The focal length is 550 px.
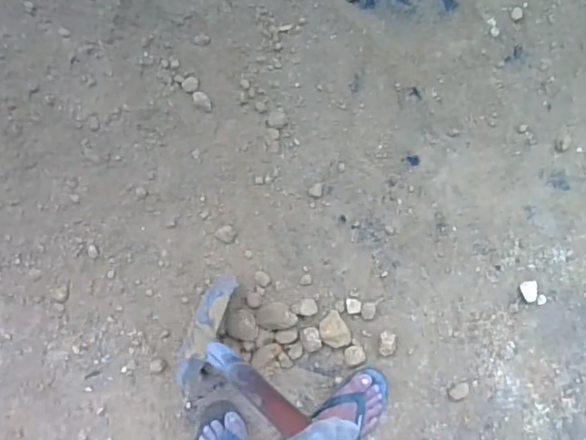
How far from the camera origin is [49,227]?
3.733 feet

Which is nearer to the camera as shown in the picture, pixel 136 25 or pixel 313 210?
pixel 136 25

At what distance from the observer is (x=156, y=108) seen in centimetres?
112.0

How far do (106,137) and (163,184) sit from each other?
0.139m

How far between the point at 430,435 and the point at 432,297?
0.287 metres

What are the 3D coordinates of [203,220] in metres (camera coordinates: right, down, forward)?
(-0.186, 0.001, 1.169)

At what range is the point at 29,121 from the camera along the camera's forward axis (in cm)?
108.3

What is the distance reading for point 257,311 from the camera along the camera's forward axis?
1139 mm

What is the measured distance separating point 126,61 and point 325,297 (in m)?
0.615

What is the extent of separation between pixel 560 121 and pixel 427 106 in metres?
0.299

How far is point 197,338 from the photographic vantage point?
969mm

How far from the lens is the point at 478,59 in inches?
47.60

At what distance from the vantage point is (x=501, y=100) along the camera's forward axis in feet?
3.948

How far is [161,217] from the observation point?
1.151 m

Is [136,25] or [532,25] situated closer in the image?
[136,25]

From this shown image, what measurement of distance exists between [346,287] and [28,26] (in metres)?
0.781

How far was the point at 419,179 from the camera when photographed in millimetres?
1193

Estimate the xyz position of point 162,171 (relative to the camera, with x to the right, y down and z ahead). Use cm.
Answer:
(-26.3, -9.7, 114.0)

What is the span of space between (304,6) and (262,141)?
30.6 centimetres

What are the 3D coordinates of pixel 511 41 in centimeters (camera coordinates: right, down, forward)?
(48.7, -39.6, 121.5)

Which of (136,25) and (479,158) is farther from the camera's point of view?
(479,158)
